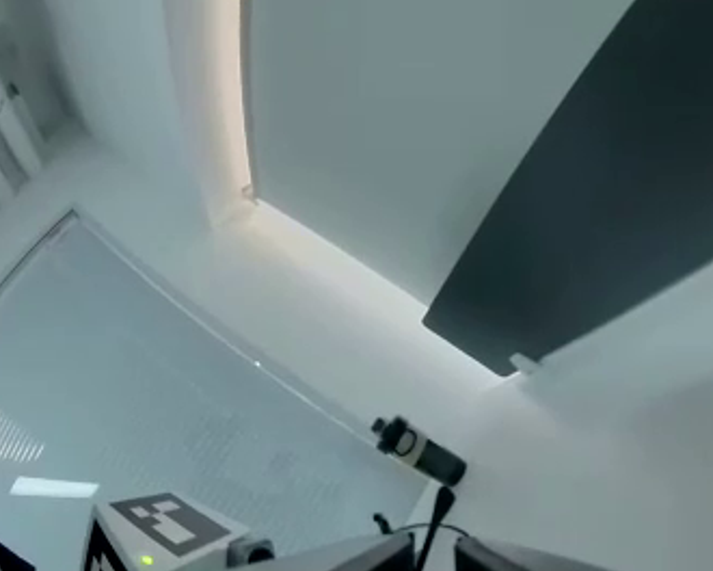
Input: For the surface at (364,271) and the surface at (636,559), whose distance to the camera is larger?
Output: The surface at (364,271).
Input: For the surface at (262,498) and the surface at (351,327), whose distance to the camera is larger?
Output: The surface at (351,327).
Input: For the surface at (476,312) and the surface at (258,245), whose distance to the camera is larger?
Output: The surface at (258,245).
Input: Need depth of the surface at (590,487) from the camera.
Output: Roughly 227 mm.
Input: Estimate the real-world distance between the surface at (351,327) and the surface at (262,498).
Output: Roughly 521 mm.
